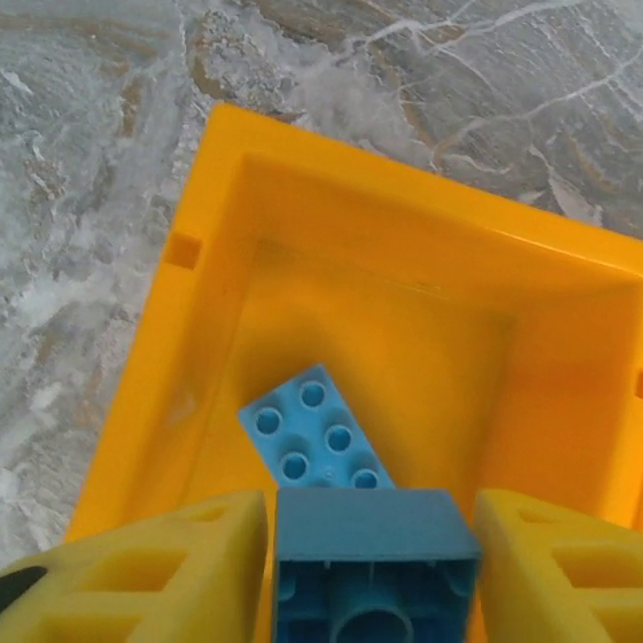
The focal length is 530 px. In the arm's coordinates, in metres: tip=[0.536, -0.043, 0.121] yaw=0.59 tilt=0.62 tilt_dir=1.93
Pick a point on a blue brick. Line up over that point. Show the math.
Blue brick: at (375, 569)
Where the gripper would land: (368, 520)
Offset right in the picture ≈ -0.001 m
Offset up in the picture ≈ -0.007 m
Picture right, in the arm's axes = (cos(yaw), sin(yaw)) = (cos(0.59), sin(0.59)) = (0.831, 0.556)
Picture up, in the arm's axes = (-sin(yaw), cos(yaw)) = (-0.556, 0.831)
Move = offset right · picture right + offset up · picture up = -0.001 · (0.831, 0.556) + (-0.007) · (-0.556, 0.831) = (0.003, -0.006) m
Target = tip + move = (0.536, -0.043) + (0.003, -0.006) = (0.539, -0.049) m
Length of the move = √(0.003² + (-0.006)²) = 0.007 m
Already lined up (within 0.02 m)? 0.007 < 0.02, so yes
